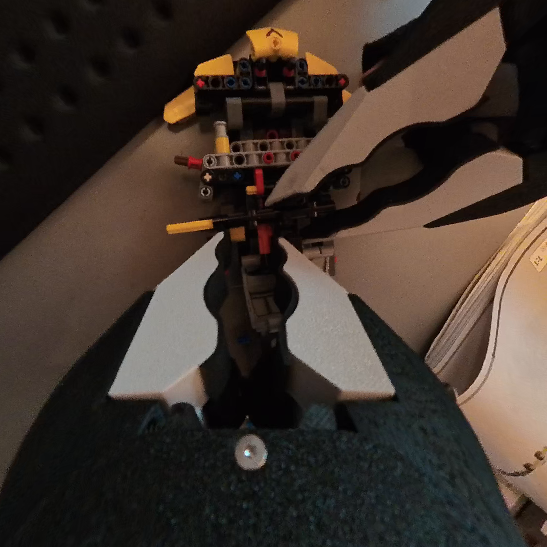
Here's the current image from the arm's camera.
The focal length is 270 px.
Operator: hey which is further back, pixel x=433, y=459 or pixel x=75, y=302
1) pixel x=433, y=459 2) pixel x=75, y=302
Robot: 2)
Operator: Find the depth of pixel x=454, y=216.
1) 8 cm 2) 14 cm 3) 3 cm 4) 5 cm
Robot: 2)
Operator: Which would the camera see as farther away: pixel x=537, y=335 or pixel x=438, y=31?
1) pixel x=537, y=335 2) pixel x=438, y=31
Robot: 1)
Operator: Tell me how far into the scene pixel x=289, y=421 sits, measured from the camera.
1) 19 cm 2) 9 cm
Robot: 1)
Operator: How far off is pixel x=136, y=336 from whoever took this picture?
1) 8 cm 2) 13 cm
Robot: 1)
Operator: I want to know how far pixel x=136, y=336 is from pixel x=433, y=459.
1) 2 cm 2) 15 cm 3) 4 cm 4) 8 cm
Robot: 4)
